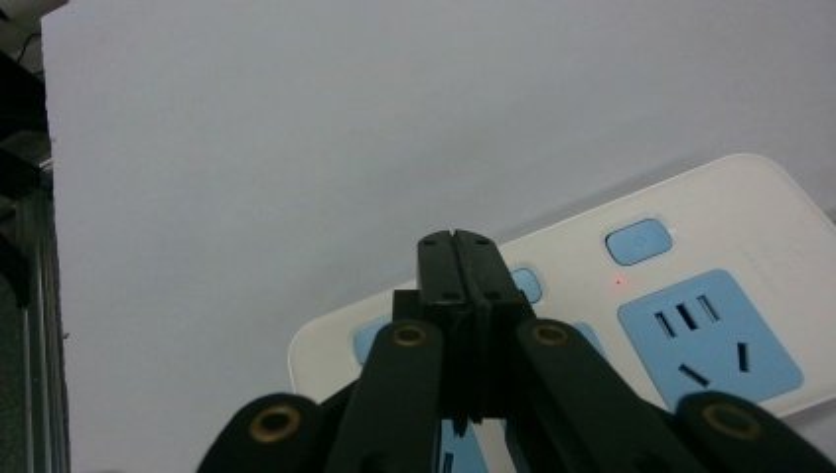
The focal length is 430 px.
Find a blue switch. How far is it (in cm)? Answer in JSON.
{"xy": [639, 241], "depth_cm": 13.8}
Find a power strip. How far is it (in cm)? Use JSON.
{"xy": [710, 257], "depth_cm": 13.2}
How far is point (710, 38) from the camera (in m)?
0.197
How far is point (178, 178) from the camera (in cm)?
22.4
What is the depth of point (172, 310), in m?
0.193
